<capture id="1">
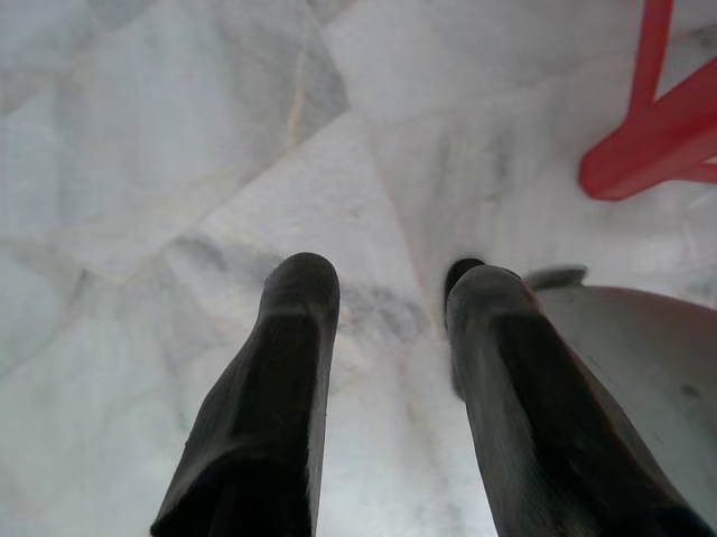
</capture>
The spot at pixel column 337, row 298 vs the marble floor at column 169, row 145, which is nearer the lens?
The spot at pixel column 337, row 298.

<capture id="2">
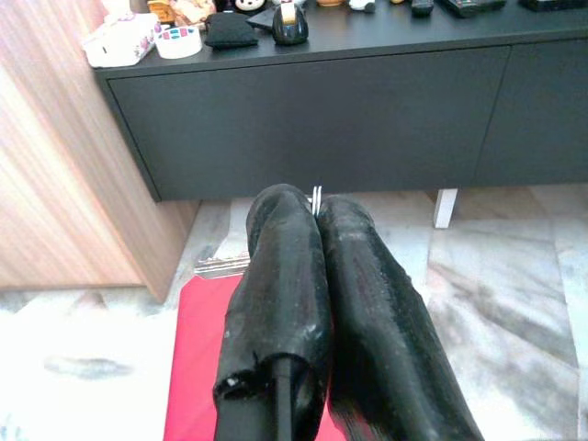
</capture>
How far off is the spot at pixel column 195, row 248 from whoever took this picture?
Around 112.8 centimeters.

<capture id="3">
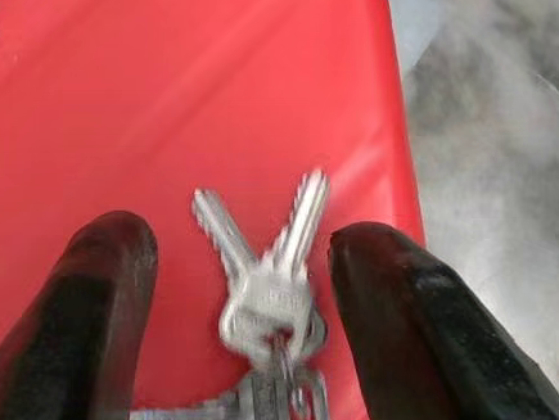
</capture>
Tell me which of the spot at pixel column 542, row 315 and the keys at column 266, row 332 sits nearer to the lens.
The keys at column 266, row 332.

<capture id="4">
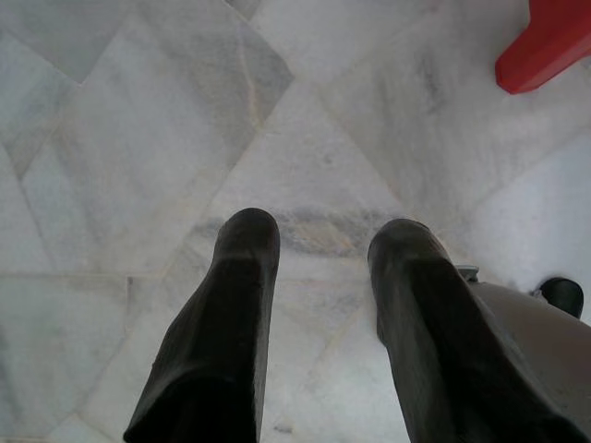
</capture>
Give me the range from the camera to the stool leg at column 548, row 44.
Around 49.7 centimeters.

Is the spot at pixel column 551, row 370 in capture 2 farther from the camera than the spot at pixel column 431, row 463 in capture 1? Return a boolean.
True

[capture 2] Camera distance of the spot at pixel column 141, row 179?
Around 90.0 centimeters.

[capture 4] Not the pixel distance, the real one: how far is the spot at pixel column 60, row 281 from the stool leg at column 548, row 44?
Around 87.8 centimeters.

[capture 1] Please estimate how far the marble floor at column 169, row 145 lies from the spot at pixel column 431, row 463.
Around 59.7 centimeters.

